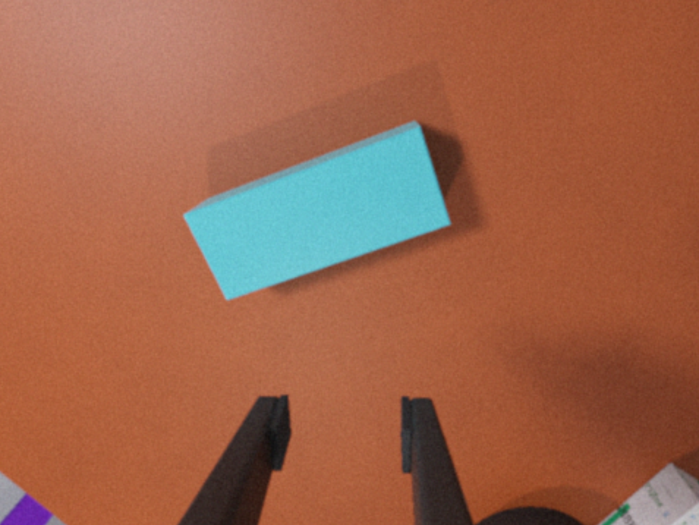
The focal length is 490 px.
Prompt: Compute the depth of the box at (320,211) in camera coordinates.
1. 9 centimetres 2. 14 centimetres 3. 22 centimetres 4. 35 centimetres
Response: 3.

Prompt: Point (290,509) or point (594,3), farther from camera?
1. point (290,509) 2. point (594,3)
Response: 1.

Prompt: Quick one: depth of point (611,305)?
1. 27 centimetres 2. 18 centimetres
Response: 1.

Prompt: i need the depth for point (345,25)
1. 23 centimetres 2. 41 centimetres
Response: 1.

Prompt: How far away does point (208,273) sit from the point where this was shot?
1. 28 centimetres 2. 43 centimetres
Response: 1.

